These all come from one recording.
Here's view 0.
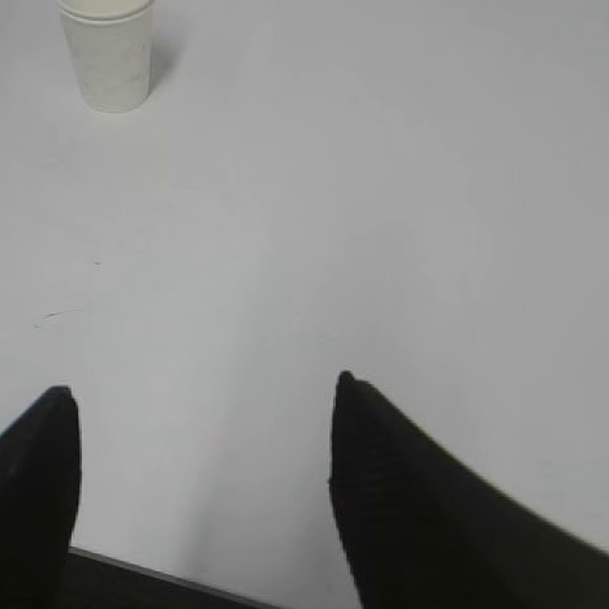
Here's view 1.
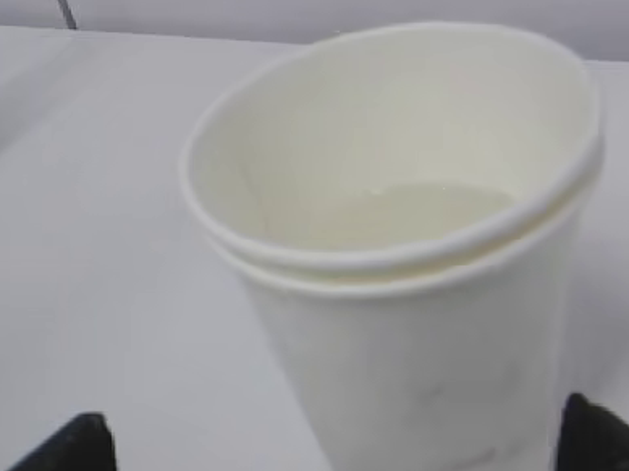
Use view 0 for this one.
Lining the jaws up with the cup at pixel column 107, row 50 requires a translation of 6.0 cm to the left and 4.0 cm up.
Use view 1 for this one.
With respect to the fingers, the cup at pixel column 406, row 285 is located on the right.
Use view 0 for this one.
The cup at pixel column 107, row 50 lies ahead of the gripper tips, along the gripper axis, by 36.9 cm.
